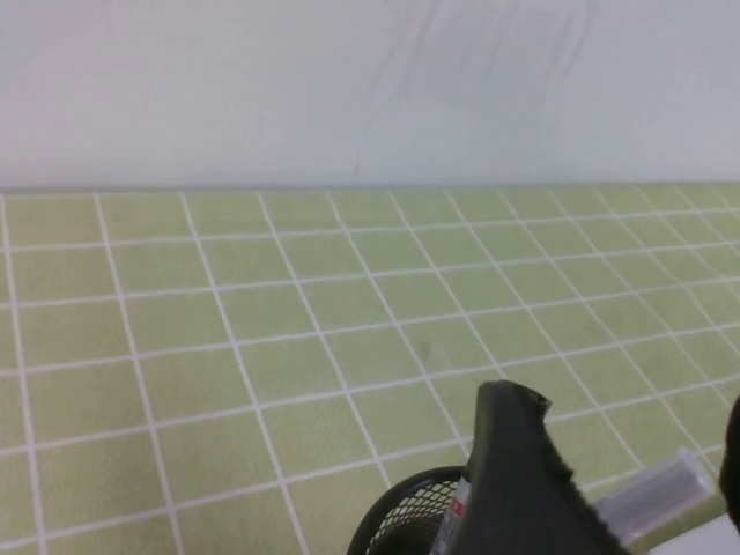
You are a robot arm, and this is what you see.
How far from the camera would you say the spot at x=368, y=29 is, in mm? -> The camera's distance to the spot at x=368, y=29 comes out to 404 mm.
Tell me the distance from the camera to the spot at x=150, y=79. Measure in mm. -> From the lens, the spot at x=150, y=79 is about 380 mm away.
Using depth, how far is the spot at x=726, y=95 from the spot at x=150, y=79, in mm? -> The spot at x=726, y=95 and the spot at x=150, y=79 sit about 448 mm from each other.
Looking at this photo, what's the depth of the spot at x=726, y=95, in mm? -> Along the camera's viewing axis, the spot at x=726, y=95 is 566 mm out.
Find how much deeper the spot at x=627, y=376 is than the spot at x=174, y=408 in this image. Measure in mm. -> From the camera, the spot at x=627, y=376 is more distant than the spot at x=174, y=408 by 98 mm.
